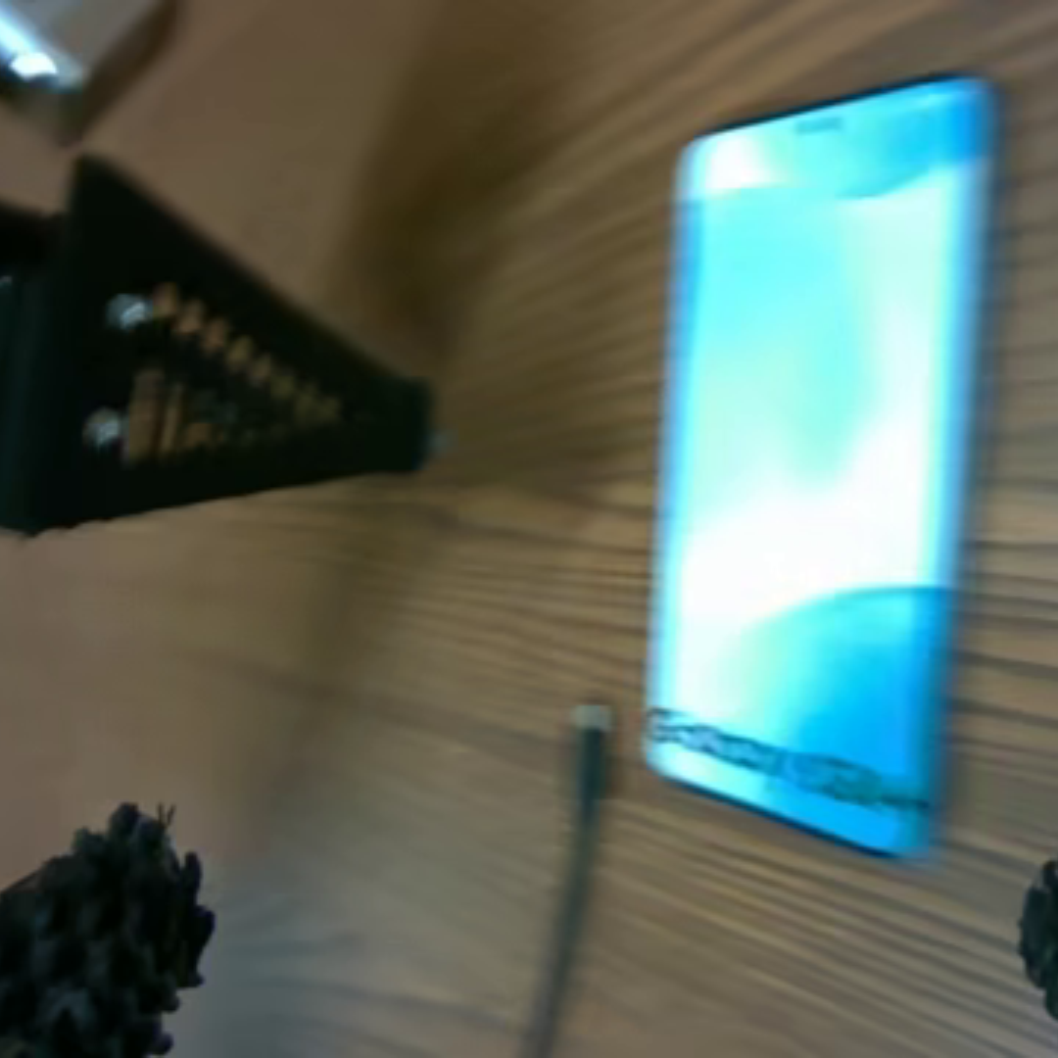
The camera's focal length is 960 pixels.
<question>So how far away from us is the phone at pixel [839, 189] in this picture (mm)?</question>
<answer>~201 millimeters</answer>
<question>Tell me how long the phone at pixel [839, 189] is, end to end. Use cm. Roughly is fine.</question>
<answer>~15 centimeters</answer>
